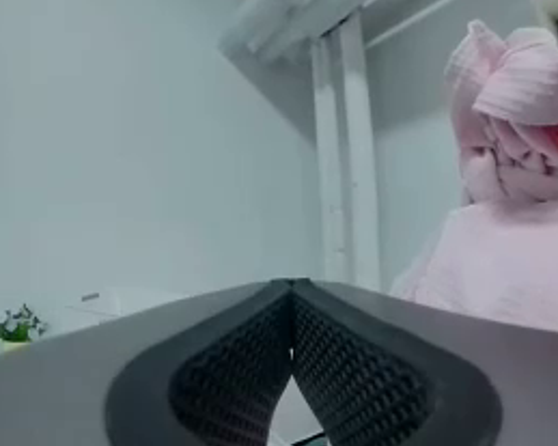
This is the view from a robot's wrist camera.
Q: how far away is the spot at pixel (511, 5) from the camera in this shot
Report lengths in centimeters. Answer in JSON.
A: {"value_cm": 75.8}
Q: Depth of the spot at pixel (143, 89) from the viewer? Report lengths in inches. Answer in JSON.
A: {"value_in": 48.2}
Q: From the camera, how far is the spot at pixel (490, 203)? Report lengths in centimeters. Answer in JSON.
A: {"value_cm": 17.5}
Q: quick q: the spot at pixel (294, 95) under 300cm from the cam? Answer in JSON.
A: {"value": true}
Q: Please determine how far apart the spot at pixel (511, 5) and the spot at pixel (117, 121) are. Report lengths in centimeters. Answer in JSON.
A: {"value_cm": 152.6}
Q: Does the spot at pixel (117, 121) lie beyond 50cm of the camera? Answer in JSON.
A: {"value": true}
